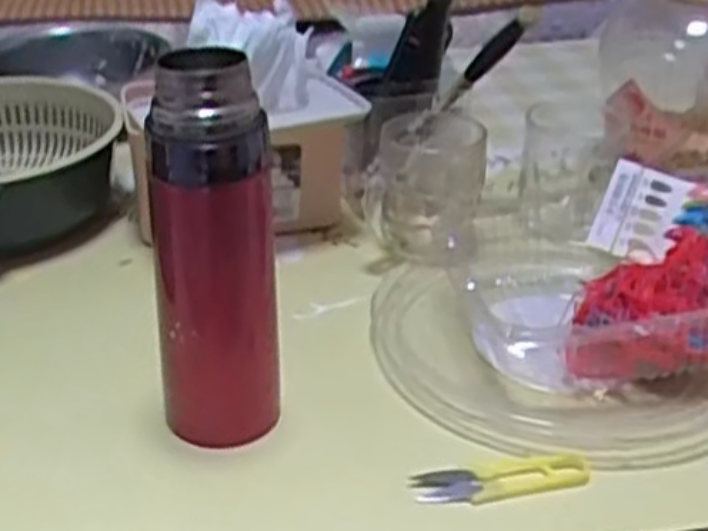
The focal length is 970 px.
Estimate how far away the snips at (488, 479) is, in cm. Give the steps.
Edges: (414, 494), (588, 466)
Actual size ≈ 9.5 cm
Size in pixels = √((588 − 414)² + (494 − 466)²) = 176 px
Distance = focal length × actual size ÷ size in pixels = 970 × 9.5 ÷ 176 = 52.4 cm
